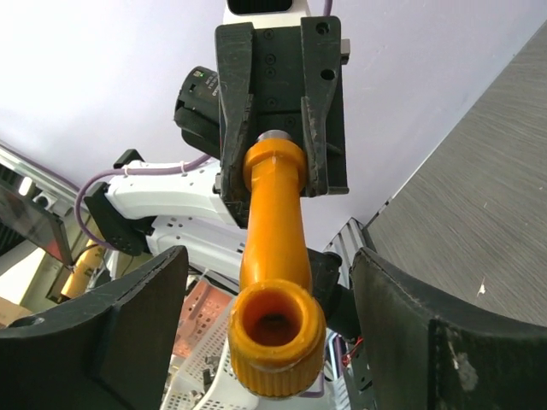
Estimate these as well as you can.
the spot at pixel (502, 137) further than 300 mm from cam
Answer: Yes.
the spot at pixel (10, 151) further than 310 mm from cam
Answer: Yes.
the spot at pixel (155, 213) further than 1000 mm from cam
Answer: No.
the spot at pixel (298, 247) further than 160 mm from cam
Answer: No.
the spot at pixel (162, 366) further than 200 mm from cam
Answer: No.
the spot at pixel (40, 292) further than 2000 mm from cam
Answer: Yes.
